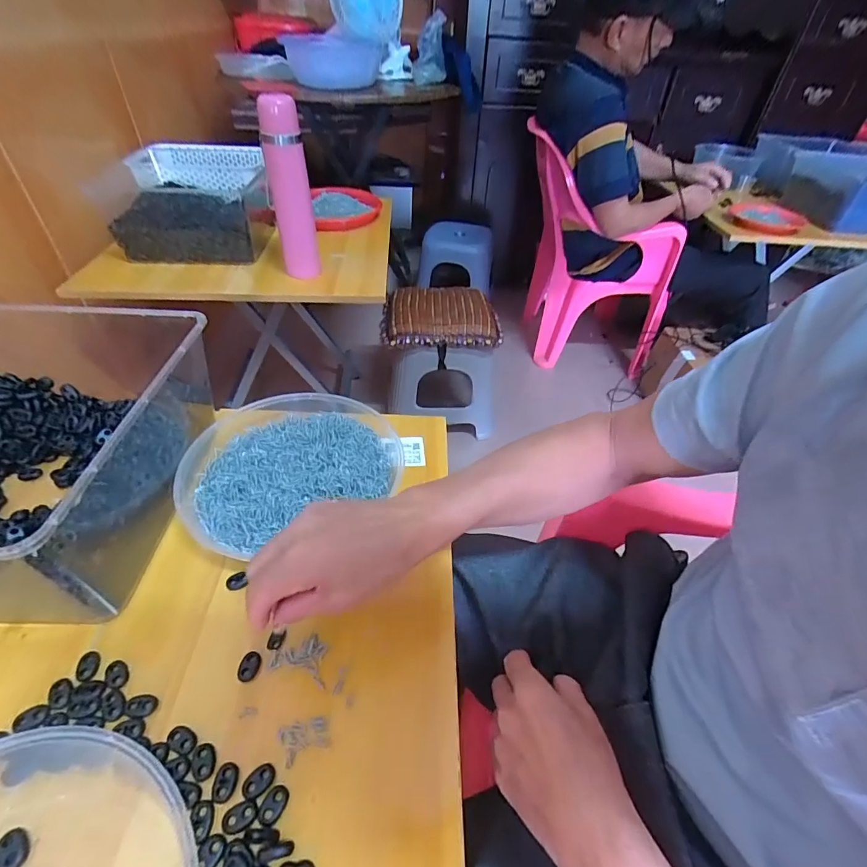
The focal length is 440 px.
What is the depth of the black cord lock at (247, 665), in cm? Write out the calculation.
Edges: (255, 651), (243, 683)
Real span ≈ 2.7 cm
Span in pixels = √((255 - 243)² + (683 - 651)²) = 34 px
Distance = focal length · real span / span in pixels = 440 · 2.7 / 34 = 34.9 cm
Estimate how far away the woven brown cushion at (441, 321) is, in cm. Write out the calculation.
Edges: (381, 323), (499, 324)
Real span ≈ 30.9 cm
Span in pixels = √((499 - 381)² + (324 - 323)²) = 118 px
Distance = focal length · real span / span in pixels = 440 · 30.9 / 118 = 115.2 cm
